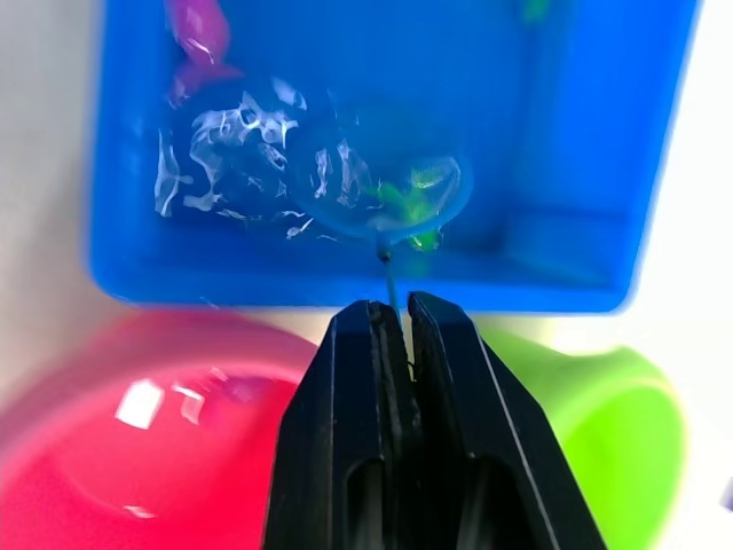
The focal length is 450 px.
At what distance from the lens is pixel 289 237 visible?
0.553 feet

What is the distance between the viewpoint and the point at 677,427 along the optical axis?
0.196 meters

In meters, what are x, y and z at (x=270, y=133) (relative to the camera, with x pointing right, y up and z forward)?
(-0.035, 0.050, 0.163)

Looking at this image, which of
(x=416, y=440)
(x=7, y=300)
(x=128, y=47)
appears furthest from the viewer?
(x=7, y=300)

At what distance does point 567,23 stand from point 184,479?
0.860 feet

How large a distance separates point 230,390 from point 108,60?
0.129m

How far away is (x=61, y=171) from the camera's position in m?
0.151

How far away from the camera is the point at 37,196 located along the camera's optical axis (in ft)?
0.497

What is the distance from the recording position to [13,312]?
155mm

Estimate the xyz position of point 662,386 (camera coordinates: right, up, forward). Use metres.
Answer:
(0.122, -0.048, 0.183)

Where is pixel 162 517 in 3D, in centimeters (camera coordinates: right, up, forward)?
(-8.7, -10.4, 18.7)

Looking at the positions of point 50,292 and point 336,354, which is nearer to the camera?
point 336,354

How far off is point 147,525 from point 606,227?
228mm

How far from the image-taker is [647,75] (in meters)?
0.175

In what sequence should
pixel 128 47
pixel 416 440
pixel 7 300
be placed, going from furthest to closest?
pixel 7 300
pixel 128 47
pixel 416 440

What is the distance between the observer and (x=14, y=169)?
0.484ft

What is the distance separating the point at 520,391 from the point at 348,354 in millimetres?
26

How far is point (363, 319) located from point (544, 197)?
0.524 feet

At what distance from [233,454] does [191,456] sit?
0.017 meters

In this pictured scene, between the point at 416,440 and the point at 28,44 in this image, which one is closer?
the point at 416,440

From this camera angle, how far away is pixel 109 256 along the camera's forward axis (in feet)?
0.398

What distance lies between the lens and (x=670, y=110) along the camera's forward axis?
6.69 inches
